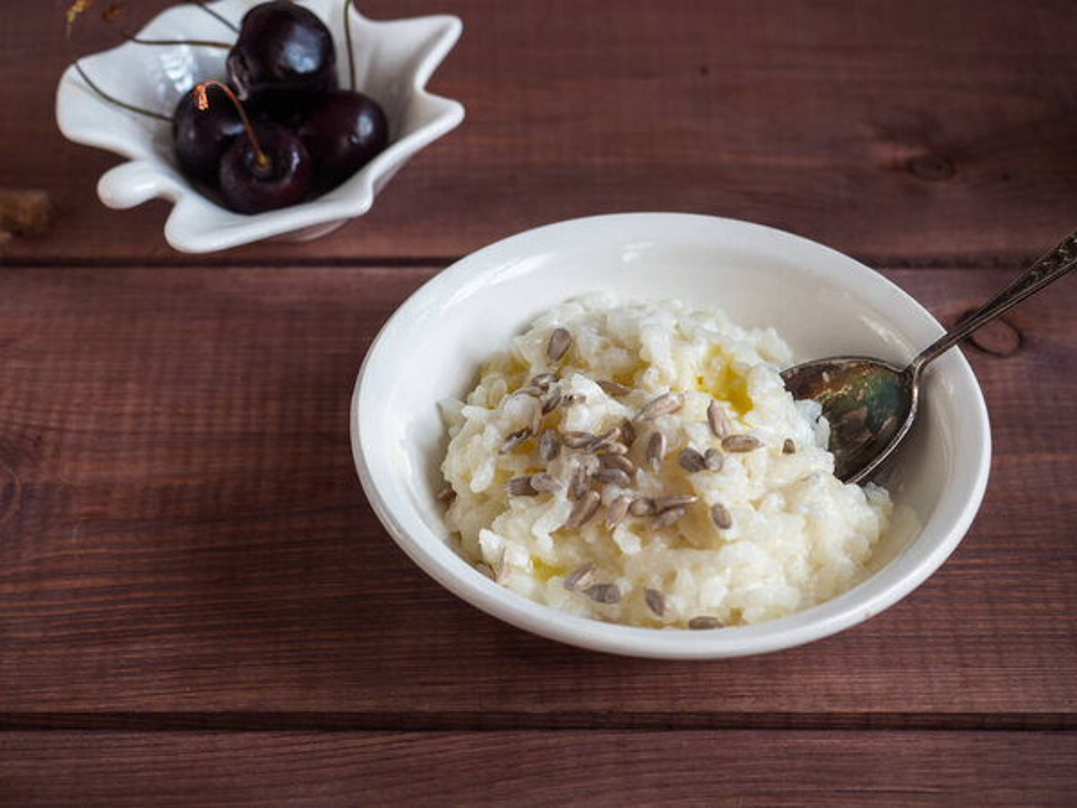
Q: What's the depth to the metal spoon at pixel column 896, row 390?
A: 0.421m
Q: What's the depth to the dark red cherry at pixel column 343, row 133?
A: 0.485m
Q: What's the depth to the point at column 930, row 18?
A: 0.574m
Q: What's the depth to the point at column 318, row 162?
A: 0.490m
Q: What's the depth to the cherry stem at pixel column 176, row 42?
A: 0.491m
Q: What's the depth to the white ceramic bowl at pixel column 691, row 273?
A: 0.447m
